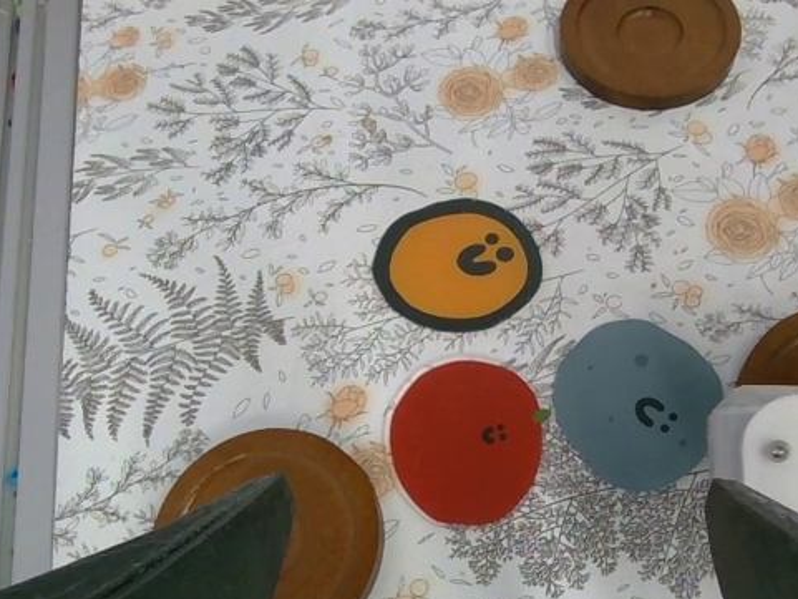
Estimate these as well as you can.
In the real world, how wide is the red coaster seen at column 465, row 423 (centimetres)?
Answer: Somewhere near 7.5 centimetres.
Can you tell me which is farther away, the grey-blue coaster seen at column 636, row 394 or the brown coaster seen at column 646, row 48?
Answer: That's the brown coaster.
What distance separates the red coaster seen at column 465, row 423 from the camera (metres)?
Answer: 0.360 metres.
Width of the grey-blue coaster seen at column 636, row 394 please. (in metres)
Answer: Maybe 0.084 metres.
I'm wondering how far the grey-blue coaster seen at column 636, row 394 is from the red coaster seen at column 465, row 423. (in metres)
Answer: Roughly 0.087 metres in a straight line.
